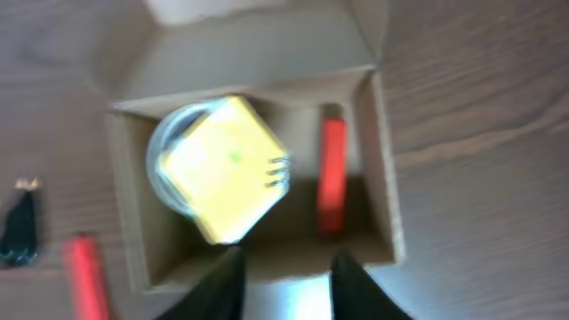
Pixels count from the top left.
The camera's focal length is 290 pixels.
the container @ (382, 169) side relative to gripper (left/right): right
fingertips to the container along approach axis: 11.8 cm
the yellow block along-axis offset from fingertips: 11.8 cm
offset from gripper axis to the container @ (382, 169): right: 7.2 cm, down: 2.8 cm
